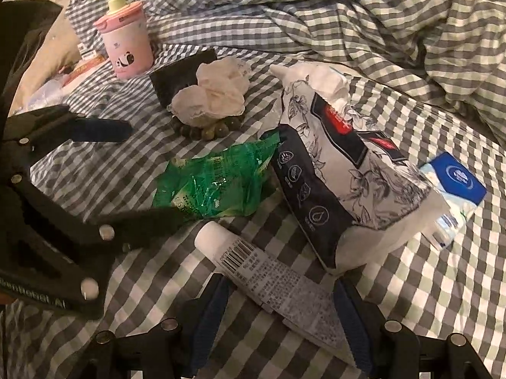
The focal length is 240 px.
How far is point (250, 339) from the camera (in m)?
0.112
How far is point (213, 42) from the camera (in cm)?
29.1
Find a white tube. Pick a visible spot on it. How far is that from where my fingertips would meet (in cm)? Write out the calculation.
Where the fingertips would meet: pixel (283, 283), depth ≈ 12.9 cm
White tube: pixel (276, 286), depth ≈ 12.6 cm
Ahead = object depth − fingertip depth = 12.6 − 12.9 = -0.3 cm
Right of the fingertips ≈ -0.4 cm
Down from the fingertips ≈ 0.1 cm
Total distance = √(ahead² + right² + down²) = √((-0.3)² + (-0.4)² + 0.1²) = 0.5 cm
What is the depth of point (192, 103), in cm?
16.1
